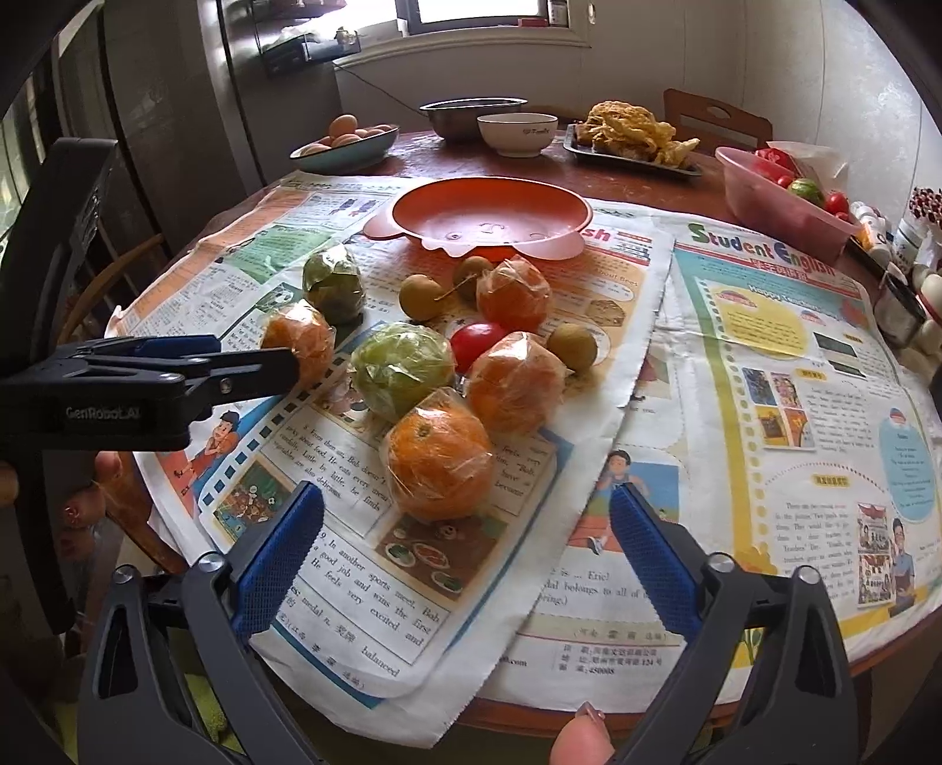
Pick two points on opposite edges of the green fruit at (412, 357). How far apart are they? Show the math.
Actual size ≈ 4.2 cm
Edge pixels: (360, 394), (443, 336)
Apparent size = √((443 − 360)² + (394 − 336)²) = 101 px
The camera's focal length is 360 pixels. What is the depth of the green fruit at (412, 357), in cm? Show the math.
Distance from the camera = focal length × actual size / apparent size = 360 × 4.2 / 101 = 15.0 cm
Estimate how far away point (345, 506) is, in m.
0.139
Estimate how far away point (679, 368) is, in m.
0.172
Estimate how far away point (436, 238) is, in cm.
26.9
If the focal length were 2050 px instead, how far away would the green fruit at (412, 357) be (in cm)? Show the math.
Distance from the camera = focal length × actual size / apparent size = 2050 × 4.2 / 101 = 85.2 cm
